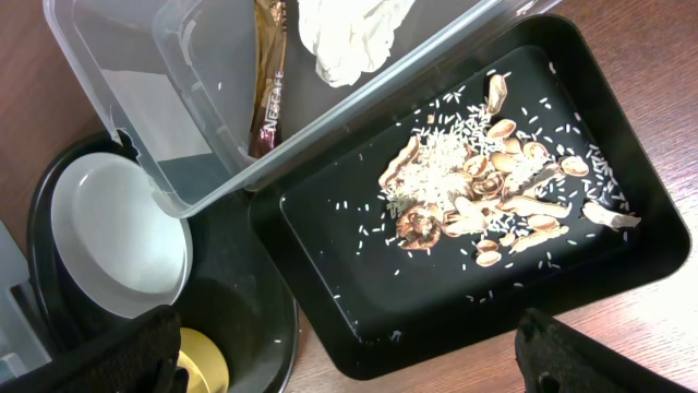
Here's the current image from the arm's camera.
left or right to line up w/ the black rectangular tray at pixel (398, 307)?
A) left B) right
B
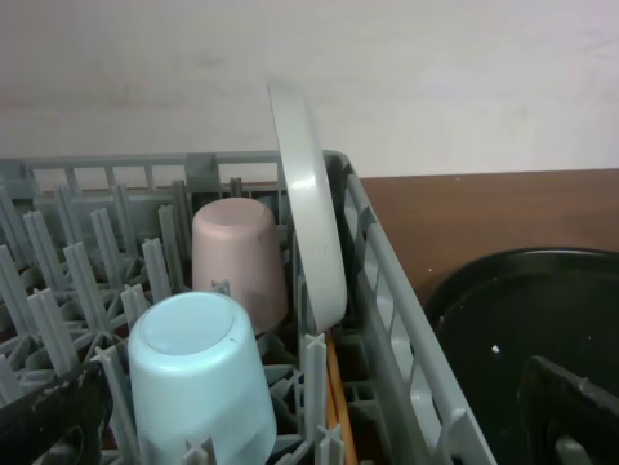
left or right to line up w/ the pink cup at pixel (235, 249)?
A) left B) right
A
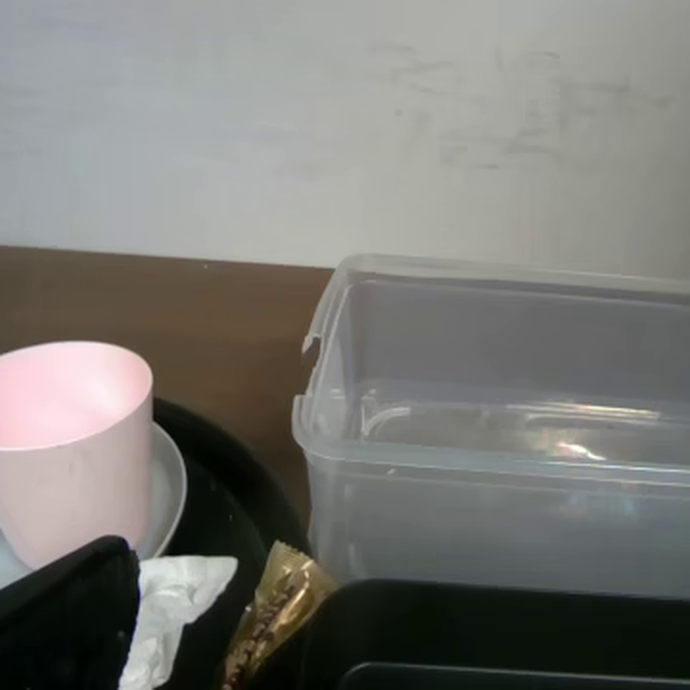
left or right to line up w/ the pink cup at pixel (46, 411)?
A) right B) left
B
